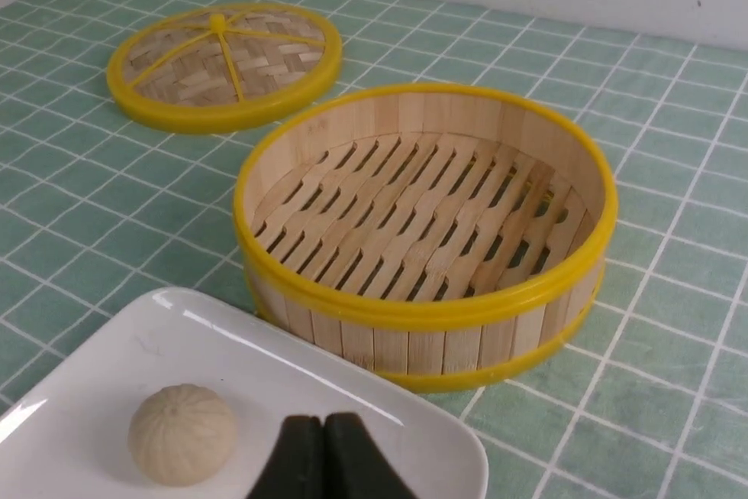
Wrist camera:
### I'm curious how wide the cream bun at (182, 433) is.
approximately 50 mm

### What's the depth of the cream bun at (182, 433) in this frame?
approximately 330 mm

